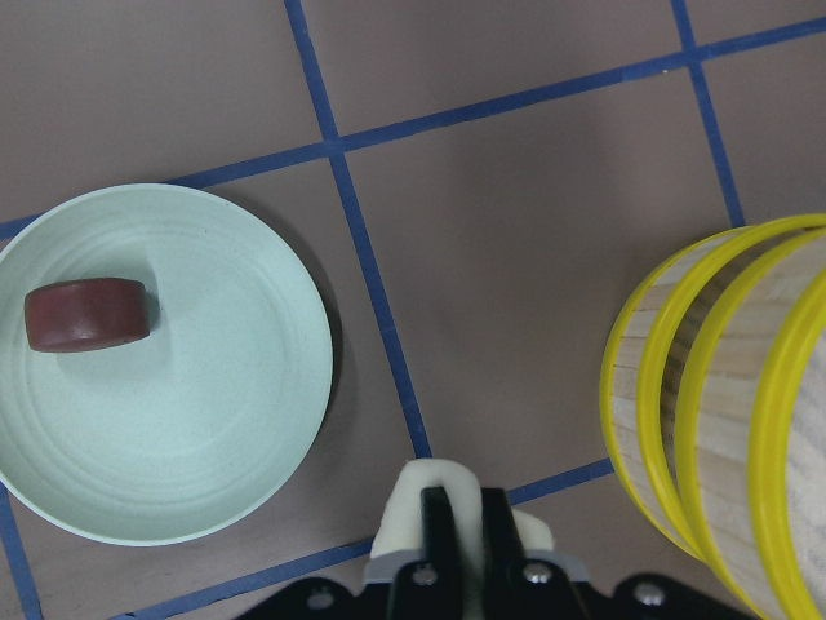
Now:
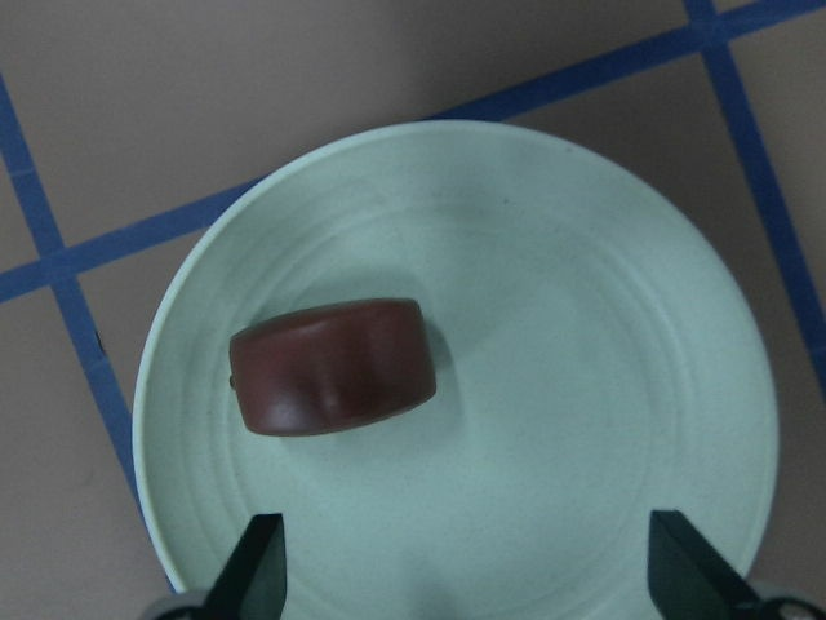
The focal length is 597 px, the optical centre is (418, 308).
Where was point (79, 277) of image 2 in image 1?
out of view
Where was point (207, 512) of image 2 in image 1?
[4, 401]
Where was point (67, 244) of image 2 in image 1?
out of view
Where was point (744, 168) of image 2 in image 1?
[348, 225]
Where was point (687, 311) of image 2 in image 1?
[300, 300]
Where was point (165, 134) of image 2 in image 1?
[8, 177]
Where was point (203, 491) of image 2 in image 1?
[3, 388]
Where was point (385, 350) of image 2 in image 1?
[110, 304]
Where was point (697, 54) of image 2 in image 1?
[327, 159]
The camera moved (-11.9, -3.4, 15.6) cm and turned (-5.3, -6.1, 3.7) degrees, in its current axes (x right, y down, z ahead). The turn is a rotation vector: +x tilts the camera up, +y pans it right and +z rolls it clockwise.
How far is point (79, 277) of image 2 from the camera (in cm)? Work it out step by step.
In image 1: out of view, so can't triangulate
Estimated depth ≈ 20.8 cm
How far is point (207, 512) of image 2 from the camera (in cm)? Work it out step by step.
In image 1: (4, 401)
Lens distortion: small
With the camera's turn undone = (4, 401) rotated by (5.3, 6.1, -3.7) degrees = (100, 364)
Parallax in y = 364 − 512 = -148 px
Pixels from centre = 364 − 308 = 56 px
Depth = (focal length × move down − pixels from centre × move ahead) / parallax = (597 × (-3.4) − 56 × 15.6) / (-148) = (-2029.8 − 873.6) / (-148) = -2903.4 / (-148) = 19.6 cm
